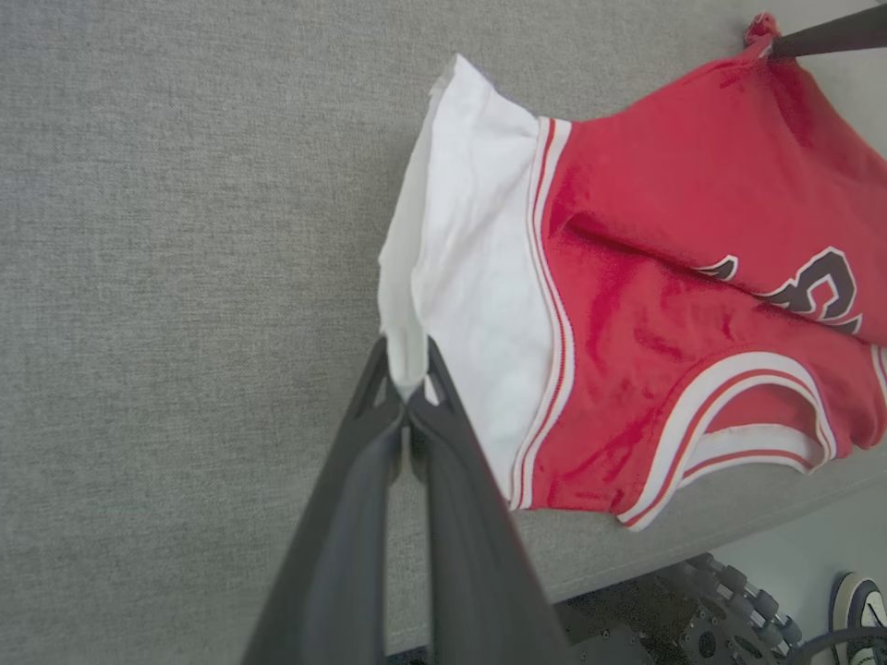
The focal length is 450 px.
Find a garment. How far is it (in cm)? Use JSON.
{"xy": [665, 266], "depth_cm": 21.7}
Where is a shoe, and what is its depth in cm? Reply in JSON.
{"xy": [857, 606], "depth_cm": 61.6}
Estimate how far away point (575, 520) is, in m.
0.203
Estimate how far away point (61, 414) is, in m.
0.142
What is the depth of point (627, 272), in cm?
21.1
